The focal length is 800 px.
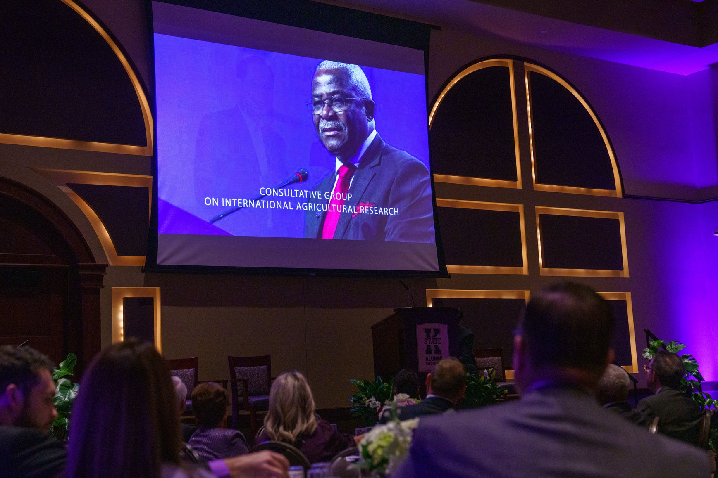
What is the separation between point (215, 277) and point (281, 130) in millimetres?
1522

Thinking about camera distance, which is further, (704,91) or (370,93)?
(704,91)

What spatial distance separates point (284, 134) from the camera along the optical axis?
25.0 ft

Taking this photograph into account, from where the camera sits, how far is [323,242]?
25.2ft

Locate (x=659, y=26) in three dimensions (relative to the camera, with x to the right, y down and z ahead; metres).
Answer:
(3.65, -2.58, 9.69)

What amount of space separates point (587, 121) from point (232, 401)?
569cm

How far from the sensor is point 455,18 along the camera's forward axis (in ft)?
29.1

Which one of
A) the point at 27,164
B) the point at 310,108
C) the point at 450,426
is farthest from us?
the point at 310,108

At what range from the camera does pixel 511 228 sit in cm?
918

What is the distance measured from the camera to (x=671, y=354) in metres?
4.83

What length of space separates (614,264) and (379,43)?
4.03m

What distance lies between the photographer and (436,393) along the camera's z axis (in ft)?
12.4

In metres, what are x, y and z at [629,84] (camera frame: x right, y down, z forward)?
(3.55, -2.02, 10.48)

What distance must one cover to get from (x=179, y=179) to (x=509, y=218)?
3950mm

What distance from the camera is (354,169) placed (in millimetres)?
7884

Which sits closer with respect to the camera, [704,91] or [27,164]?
[27,164]

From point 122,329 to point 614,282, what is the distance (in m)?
5.91

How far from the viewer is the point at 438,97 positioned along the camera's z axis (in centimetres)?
879

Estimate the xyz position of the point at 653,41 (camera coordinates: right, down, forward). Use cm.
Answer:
(358, -240, 970)

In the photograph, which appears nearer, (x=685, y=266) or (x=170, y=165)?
(x=170, y=165)

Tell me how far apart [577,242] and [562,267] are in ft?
1.42

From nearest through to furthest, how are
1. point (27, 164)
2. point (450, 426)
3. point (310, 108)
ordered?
point (450, 426)
point (27, 164)
point (310, 108)

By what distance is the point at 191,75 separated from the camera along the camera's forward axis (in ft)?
23.7
